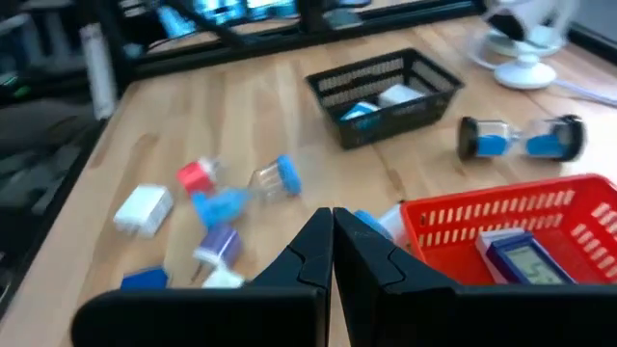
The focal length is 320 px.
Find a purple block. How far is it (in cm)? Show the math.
Position in the image: (219, 249)
Edge pixels: (210, 264), (231, 228)
Span in pixels = √((231 - 210)² + (264 - 228)²) = 42 px
Physical span ≈ 3.6 cm
Distance from the camera = focal length × physical span / span in pixels = 320 × 3.6 / 42 = 27.4 cm
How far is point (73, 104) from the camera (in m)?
0.558
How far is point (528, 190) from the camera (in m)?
0.232
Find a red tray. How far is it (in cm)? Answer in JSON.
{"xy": [562, 207], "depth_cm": 24.5}
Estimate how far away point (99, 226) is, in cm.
33.8
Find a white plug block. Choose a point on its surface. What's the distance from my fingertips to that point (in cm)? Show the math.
Where the fingertips would meet: at (337, 224), depth ≈ 10.9 cm
White plug block: at (142, 212), depth ≈ 30.8 cm
Forward = object depth - fingertip depth = 30.8 - 10.9 = 19.9 cm
Right of the fingertips ≈ -17.2 cm
Down from the fingertips ≈ 2.2 cm
Distance = √(forward² + right² + down²) = √(19.9² + (-17.2)² + 2.2²) = 26.4 cm
